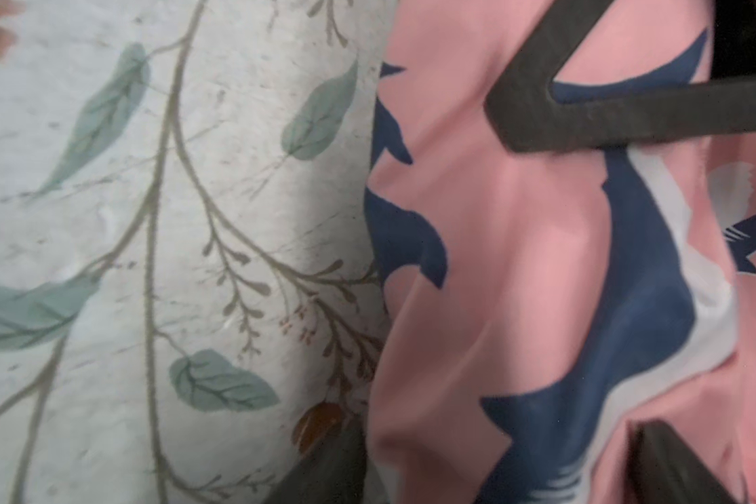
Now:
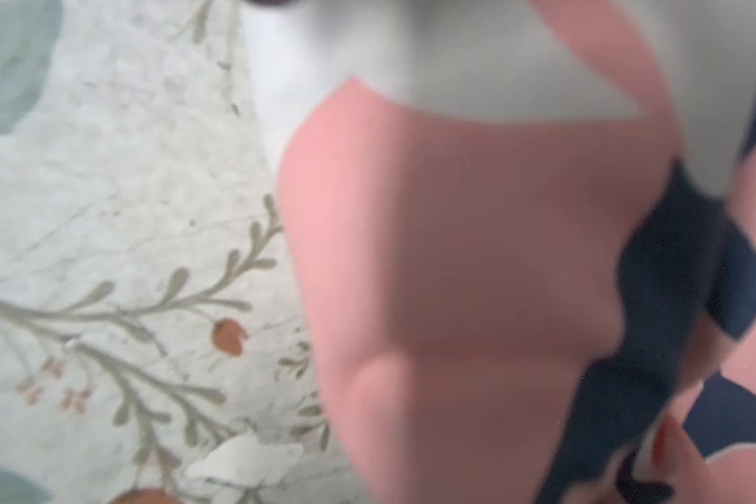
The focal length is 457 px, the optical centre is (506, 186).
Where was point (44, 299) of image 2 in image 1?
[306, 266]
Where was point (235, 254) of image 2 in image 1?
hidden
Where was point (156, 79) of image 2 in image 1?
hidden
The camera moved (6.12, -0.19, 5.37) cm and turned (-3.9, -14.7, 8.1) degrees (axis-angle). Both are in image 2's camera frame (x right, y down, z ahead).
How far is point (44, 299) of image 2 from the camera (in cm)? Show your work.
Same point in image 1: (306, 266)
Lens distortion: small
With the camera's turn undone = (306, 266) rotated by (3.9, 14.7, -8.1) degrees = (445, 247)
Shift in x = 445 − 44 = 401 px
Pixels from centre = 445 − 506 = -61 px
Depth = (focal length × move right − pixels from centre × move ahead) / shift = (457 × 6.12 − (-61) × 5.37) / 401 = (2796.84 − (-327.57)) / 401 = 3124.41 / 401 = 7.8 cm
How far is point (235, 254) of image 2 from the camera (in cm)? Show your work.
Same point in image 1: hidden, so can't triangulate
Estimated depth ≈ 8.9 cm
